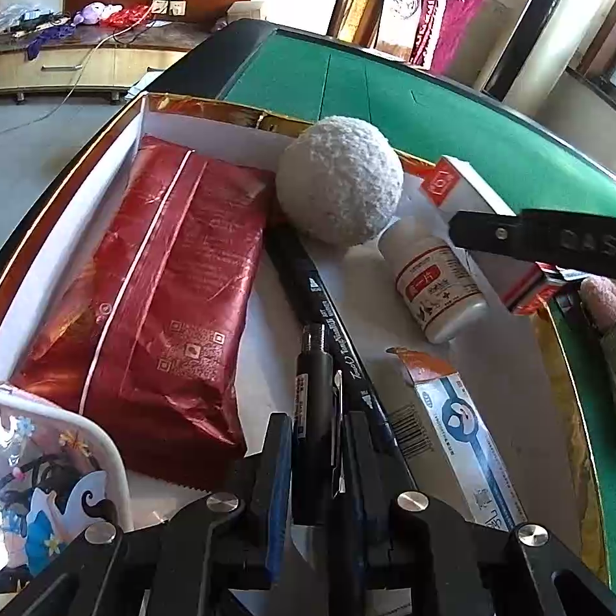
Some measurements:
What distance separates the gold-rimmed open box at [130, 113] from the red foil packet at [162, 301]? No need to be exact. about 115 mm
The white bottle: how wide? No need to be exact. about 33 mm
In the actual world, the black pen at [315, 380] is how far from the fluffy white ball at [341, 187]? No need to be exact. about 85 mm
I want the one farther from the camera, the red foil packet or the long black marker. the long black marker
